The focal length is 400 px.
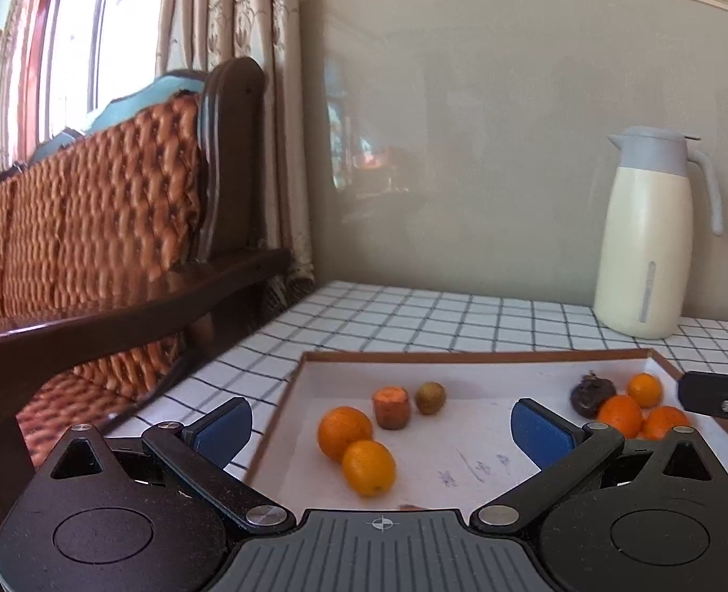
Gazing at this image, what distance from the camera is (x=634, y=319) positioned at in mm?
415

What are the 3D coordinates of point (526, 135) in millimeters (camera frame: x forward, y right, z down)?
(534, 246, -248)

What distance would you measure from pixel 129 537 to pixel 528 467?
26.3cm

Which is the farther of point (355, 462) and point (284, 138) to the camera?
point (284, 138)

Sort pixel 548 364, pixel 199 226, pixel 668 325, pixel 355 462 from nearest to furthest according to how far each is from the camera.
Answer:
pixel 355 462 < pixel 548 364 < pixel 668 325 < pixel 199 226

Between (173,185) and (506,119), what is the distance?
0.527m

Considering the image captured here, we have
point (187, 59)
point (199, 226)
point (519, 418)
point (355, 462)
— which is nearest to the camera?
point (519, 418)

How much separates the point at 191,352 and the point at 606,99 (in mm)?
746

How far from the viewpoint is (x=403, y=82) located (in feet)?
1.904

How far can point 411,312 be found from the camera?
0.539 metres

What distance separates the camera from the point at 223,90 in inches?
20.56

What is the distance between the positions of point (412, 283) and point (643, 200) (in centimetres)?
40.1

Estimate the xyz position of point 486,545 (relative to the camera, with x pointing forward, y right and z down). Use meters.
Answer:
(0.051, 0.019, 0.039)

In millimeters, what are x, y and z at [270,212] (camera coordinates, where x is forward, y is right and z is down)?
(668, -165, -146)

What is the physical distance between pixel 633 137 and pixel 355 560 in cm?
52.9

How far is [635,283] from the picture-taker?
0.406 metres

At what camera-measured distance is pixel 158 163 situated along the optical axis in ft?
1.867

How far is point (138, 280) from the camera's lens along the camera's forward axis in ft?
1.899

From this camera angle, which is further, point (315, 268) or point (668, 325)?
point (315, 268)

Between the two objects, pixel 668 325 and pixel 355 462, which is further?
pixel 668 325

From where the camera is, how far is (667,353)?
0.377 metres

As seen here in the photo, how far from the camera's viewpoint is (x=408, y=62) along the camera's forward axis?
1.856 ft

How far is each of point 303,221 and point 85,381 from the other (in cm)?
57.6
